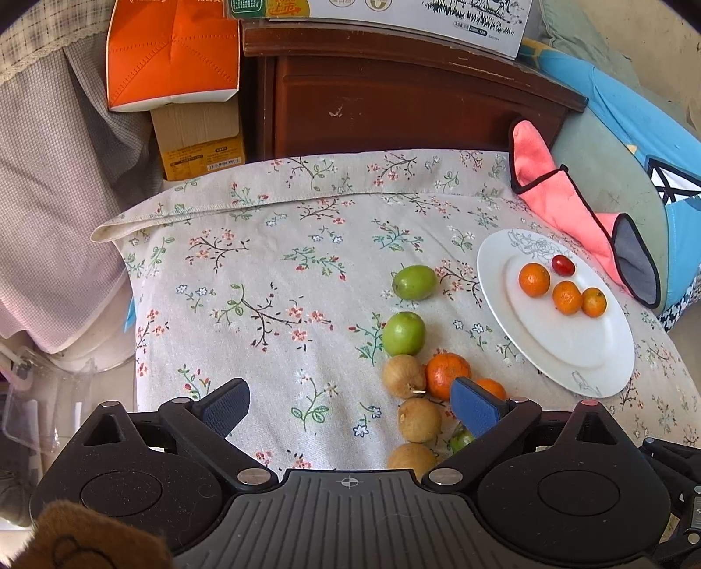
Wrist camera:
**Estimate the true distance between the dark wooden cabinet at x=394, y=96 and the white plate at x=578, y=350.**
About 329 millimeters

**What is the depth value of the spot at pixel x=536, y=255?**
About 328 millimeters

**which of the white plate at x=578, y=350 and the spot at pixel x=471, y=178 does the camera see from farther away**
The spot at pixel x=471, y=178

**Would you say the dark wooden cabinet at x=394, y=96 or the spot at pixel x=365, y=151 is farther from the camera?**
The spot at pixel x=365, y=151

